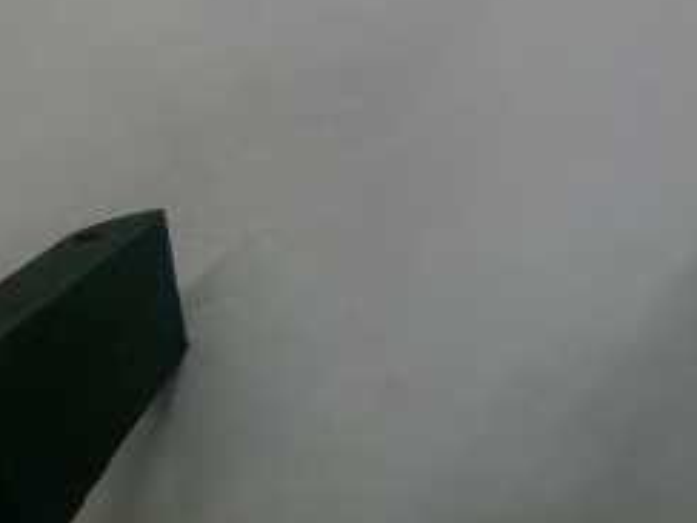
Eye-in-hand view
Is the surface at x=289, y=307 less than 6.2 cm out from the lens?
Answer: No
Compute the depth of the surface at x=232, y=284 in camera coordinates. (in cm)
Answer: 10.5 cm
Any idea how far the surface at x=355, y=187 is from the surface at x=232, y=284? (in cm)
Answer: 2.6 cm
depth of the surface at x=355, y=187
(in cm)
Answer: 11.0 cm
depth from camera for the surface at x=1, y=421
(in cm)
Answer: 6.2 cm
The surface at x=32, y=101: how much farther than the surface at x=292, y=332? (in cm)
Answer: 2.4 cm
